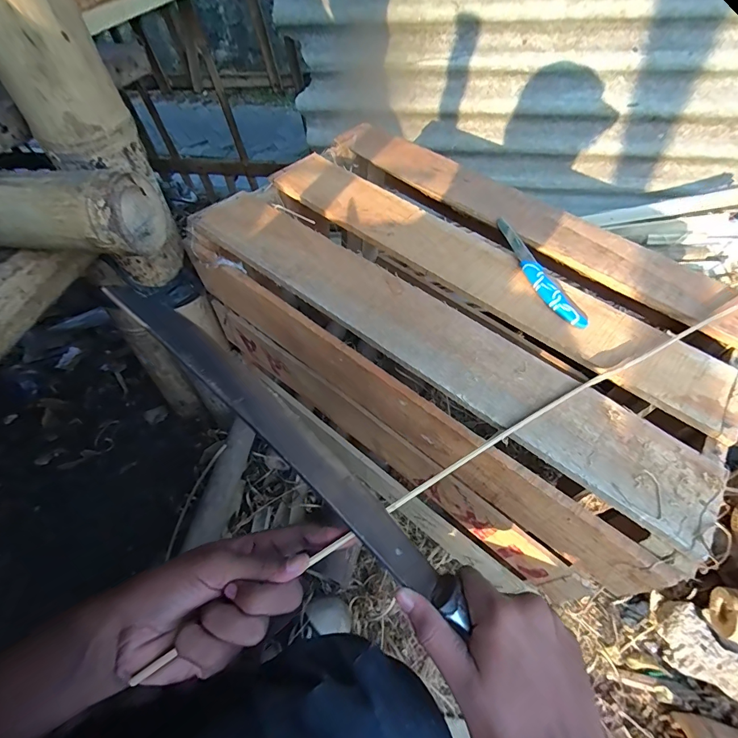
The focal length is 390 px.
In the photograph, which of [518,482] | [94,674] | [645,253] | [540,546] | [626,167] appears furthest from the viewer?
[626,167]

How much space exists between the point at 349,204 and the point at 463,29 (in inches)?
22.06

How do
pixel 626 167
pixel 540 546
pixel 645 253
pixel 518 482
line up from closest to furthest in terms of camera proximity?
pixel 518 482, pixel 540 546, pixel 645 253, pixel 626 167

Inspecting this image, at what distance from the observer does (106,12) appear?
1.919 ft

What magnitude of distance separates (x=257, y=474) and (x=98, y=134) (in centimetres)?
53.6

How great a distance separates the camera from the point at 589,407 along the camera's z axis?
0.33 m

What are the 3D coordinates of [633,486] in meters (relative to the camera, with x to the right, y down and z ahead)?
(0.204, 0.091, 0.293)

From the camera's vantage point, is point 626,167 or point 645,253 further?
point 626,167

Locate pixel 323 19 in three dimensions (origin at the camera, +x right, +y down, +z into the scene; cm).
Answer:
(-9.0, -70.7, 81.4)

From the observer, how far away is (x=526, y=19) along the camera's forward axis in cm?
73.1

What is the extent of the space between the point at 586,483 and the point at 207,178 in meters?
1.46

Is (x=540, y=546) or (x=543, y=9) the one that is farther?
(x=543, y=9)

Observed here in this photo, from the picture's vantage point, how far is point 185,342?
260mm

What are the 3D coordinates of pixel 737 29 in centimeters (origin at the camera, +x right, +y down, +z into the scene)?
(63.9, -58.6, 66.4)

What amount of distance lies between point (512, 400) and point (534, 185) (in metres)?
0.76

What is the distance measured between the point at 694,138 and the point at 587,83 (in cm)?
25.0

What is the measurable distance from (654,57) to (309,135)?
69.9 centimetres

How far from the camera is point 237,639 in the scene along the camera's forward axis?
0.22 metres

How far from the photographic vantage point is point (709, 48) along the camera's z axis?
695mm

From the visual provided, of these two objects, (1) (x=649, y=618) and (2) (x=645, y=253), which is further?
(1) (x=649, y=618)

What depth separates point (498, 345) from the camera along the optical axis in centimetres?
37.2

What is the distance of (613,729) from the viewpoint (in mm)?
508

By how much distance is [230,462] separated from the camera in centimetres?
66.2
